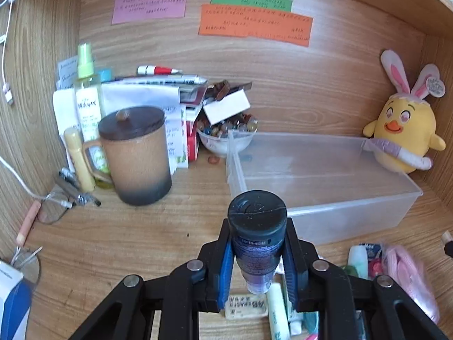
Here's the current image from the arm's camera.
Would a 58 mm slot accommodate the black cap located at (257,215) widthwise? yes
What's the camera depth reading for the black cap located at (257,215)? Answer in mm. 92
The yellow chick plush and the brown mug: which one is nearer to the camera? brown mug
